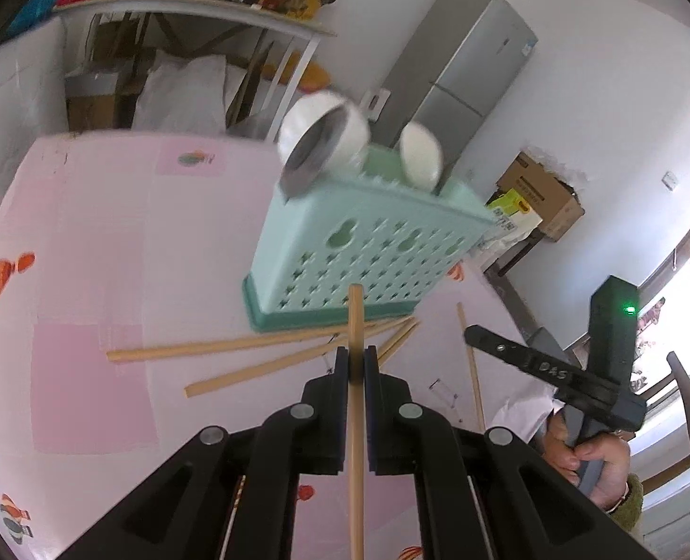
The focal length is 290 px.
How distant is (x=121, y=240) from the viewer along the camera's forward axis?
0.21 metres

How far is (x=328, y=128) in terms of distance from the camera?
0.12m

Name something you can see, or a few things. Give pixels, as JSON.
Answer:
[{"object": "olive cuff", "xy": [632, 499]}]

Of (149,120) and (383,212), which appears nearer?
(383,212)

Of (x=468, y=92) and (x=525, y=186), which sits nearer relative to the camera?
(x=525, y=186)

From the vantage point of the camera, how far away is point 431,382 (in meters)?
0.27

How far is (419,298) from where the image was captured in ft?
1.01

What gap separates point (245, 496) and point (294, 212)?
0.14 metres

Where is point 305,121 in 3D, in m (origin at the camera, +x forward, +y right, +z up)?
(0.173, -0.027, 0.106)

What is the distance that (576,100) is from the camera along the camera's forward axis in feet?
3.98

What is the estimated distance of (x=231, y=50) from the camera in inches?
50.16

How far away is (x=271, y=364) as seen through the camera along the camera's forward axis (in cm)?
21.3

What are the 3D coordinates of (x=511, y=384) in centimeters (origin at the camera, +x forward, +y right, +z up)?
(32.2, 21.9, -13.9)

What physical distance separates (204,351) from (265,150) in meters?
0.36

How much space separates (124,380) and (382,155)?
250mm

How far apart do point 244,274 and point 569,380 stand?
27.4 centimetres

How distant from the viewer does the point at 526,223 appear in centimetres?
130.7

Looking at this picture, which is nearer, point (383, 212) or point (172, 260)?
point (383, 212)
